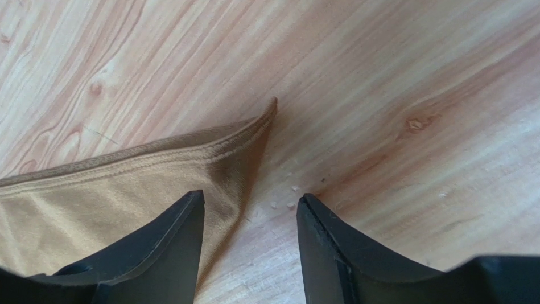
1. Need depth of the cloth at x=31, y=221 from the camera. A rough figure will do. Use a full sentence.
Along the camera's viewing axis, the cloth is 25 cm out.
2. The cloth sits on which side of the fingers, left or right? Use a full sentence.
From the hand's current position, the cloth is to the left.
